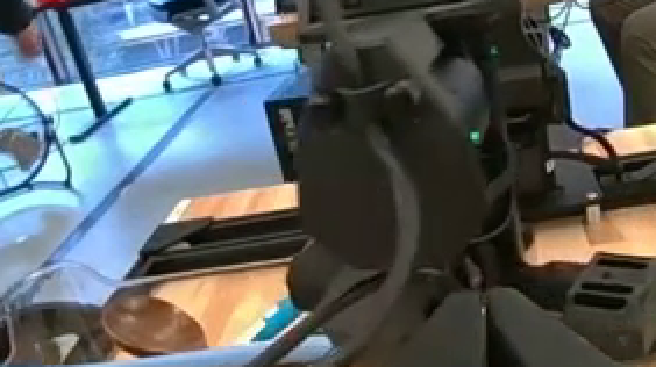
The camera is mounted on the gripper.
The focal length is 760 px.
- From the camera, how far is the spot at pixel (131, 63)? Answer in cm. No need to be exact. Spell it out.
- four hundred eighty centimetres
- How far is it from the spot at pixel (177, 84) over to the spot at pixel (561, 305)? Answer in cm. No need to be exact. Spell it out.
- four hundred sixty-five centimetres
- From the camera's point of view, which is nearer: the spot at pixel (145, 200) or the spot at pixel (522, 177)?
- the spot at pixel (522, 177)
